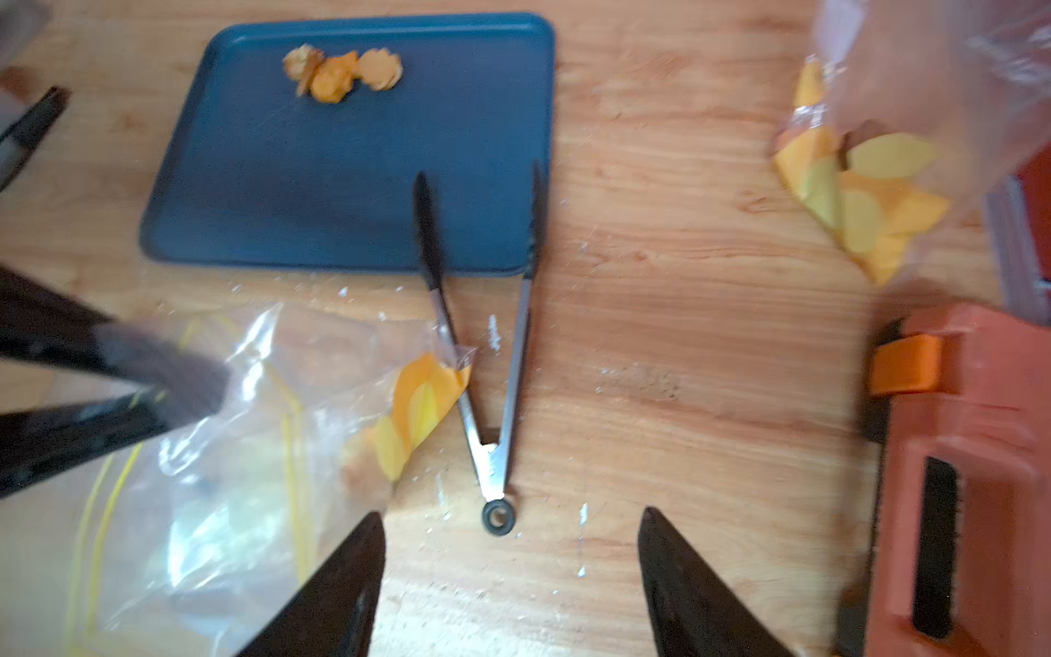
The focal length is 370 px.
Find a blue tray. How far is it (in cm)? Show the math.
Location: (285, 188)
Edges: (174, 132), (551, 147)
Apparent size = sqrt((551 - 174)**2 + (147 - 132)**2) = 377 px
Real size ~ 38.8 cm
Depth = focal length * real size / apparent size = 370 * 38.8 / 377 = 38.1 cm
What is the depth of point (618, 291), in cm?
30.1
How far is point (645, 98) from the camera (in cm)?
35.0
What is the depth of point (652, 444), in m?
0.267
